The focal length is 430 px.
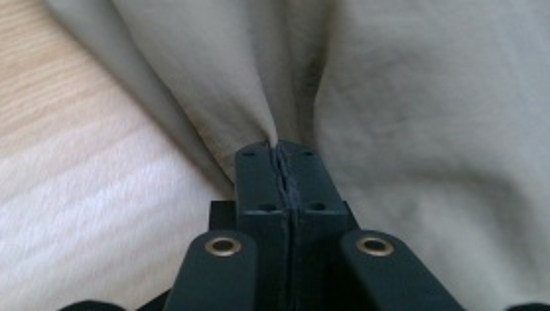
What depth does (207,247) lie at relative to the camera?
7.2 centimetres

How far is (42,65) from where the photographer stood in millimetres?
127

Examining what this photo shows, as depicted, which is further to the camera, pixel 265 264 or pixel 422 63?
pixel 422 63

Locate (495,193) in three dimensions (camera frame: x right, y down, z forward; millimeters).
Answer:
(52, 9, 107)

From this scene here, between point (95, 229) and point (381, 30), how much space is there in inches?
3.71

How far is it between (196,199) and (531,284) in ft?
0.27

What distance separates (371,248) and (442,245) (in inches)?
1.36

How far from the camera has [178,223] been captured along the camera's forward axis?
115mm

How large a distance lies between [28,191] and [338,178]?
0.269 ft

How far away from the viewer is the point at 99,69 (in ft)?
0.40

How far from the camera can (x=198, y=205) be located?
0.389 ft

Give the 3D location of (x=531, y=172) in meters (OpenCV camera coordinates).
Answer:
(0.062, 0.004, 0.111)

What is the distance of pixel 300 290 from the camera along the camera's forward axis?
8.0 centimetres

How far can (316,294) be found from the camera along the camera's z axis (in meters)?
0.08

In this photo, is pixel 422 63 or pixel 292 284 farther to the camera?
pixel 422 63

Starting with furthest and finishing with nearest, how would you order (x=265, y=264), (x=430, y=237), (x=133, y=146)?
(x=133, y=146) → (x=430, y=237) → (x=265, y=264)

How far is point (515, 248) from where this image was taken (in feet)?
0.34

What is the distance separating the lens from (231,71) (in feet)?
0.35

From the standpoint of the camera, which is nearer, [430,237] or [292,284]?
[292,284]

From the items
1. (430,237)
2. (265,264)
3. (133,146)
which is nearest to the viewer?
(265,264)

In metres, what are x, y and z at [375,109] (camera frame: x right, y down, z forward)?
(0.025, -0.012, 0.113)

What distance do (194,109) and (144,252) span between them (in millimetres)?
40

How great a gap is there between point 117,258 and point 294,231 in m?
0.05
